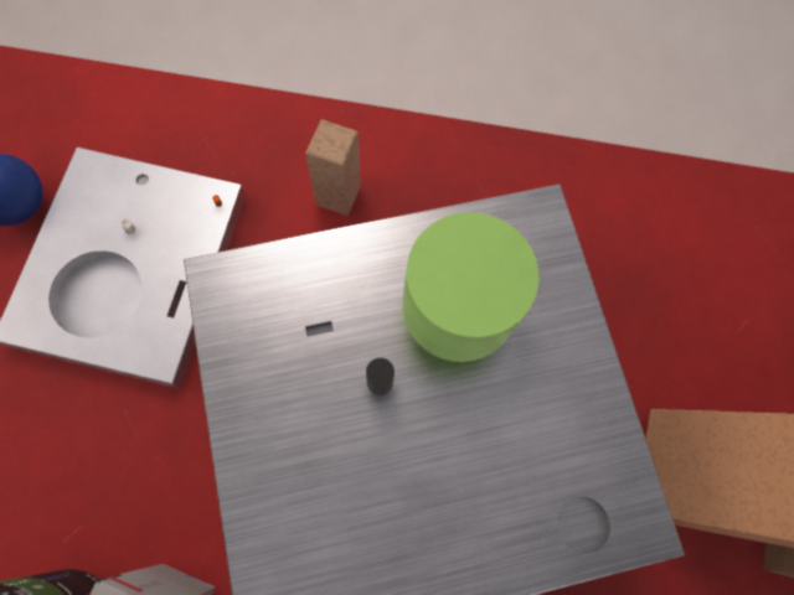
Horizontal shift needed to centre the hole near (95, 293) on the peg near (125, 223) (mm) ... 40
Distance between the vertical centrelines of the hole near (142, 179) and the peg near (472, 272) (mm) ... 194
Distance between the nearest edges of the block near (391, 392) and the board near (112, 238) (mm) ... 7
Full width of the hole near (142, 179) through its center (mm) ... 7
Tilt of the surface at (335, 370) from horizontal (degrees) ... 0
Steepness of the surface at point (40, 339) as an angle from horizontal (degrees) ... 0
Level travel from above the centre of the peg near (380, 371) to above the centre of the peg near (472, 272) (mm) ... 49
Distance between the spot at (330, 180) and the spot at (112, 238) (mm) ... 126
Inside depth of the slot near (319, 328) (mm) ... 5
